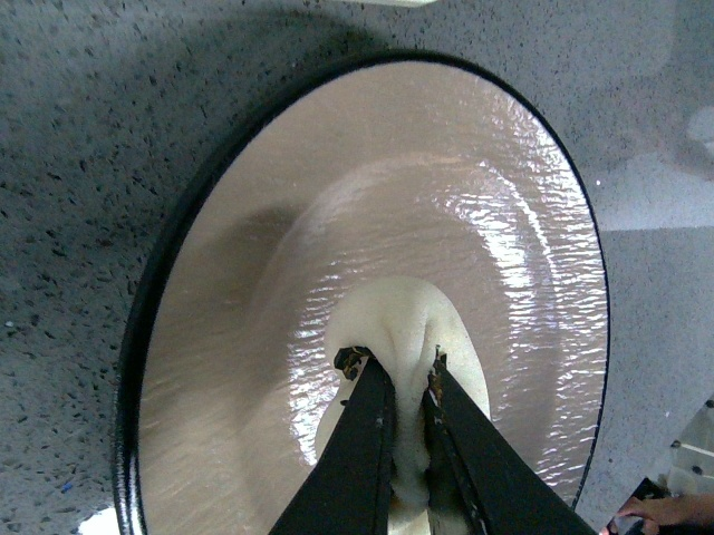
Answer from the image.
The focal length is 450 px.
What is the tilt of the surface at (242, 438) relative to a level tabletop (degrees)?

25 deg

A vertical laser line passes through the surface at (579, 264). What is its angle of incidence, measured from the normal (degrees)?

29 deg

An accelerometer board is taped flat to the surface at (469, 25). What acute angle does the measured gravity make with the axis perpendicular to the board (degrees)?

0 deg

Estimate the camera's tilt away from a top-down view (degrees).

38 deg

